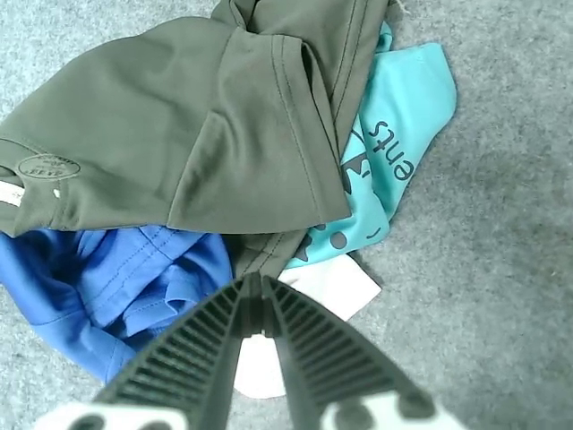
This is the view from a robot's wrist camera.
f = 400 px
depth to the olive-green shirt seen at (180, 134): 24.4 cm
depth to the turquoise printed shirt seen at (403, 117): 25.6 cm
Euclidean distance the spot at pixel (532, 175) to the white shirt seen at (331, 287): 14.7 cm
camera range to the white shirt seen at (331, 287): 25.9 cm
the spot at pixel (136, 160) depth estimate: 23.5 cm
range the blue shirt seen at (108, 287) to the olive-green shirt seen at (180, 134): 9.7 cm
nearer item, the blue shirt seen at (108, 287) vs the spot at pixel (496, 110): The blue shirt seen at (108, 287)
